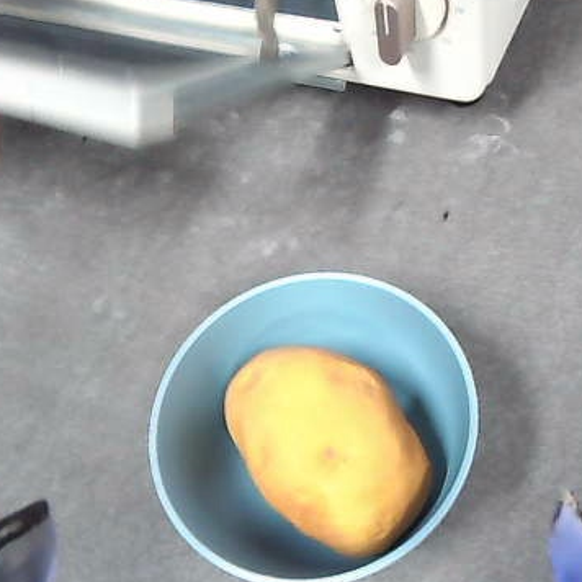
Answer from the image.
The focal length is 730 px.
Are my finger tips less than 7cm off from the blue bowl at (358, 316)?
no
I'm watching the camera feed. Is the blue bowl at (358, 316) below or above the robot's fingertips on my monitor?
above
